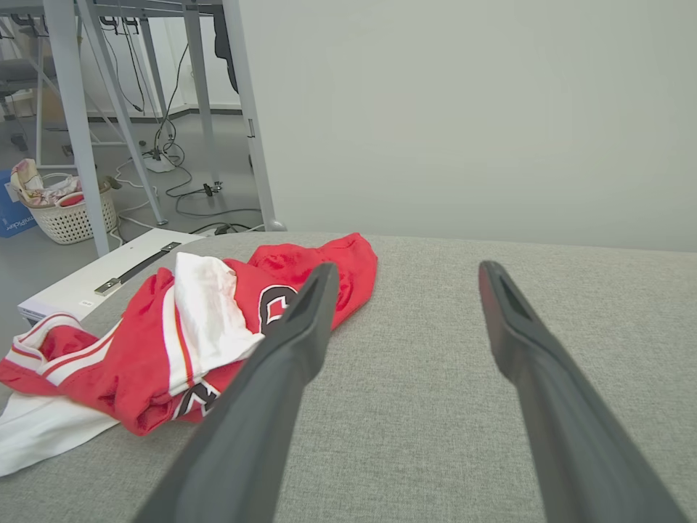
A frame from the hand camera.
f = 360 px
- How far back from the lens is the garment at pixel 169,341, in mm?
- 258 mm.
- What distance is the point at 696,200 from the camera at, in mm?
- That's 529 mm.
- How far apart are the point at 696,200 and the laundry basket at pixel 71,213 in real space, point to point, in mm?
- Roughly 1637 mm.
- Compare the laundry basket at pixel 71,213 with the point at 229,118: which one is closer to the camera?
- The laundry basket at pixel 71,213 is nearer.
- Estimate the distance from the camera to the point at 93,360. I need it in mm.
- Depth: 278 mm.
